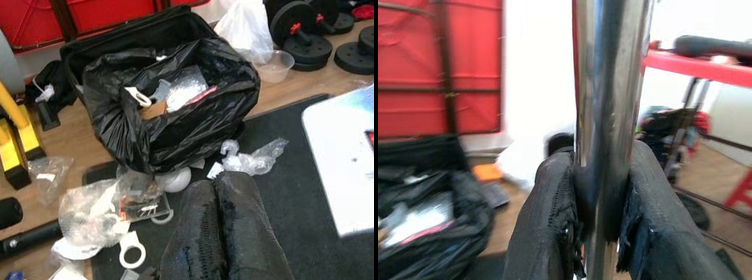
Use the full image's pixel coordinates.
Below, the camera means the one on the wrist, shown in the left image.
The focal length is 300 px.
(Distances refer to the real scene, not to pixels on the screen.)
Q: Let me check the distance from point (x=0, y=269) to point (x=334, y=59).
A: 135.9 cm
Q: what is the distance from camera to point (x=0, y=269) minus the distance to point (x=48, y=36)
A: -34.8 cm
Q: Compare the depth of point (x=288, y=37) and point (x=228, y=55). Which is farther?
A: point (x=288, y=37)
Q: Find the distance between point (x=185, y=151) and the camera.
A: 80.4 cm
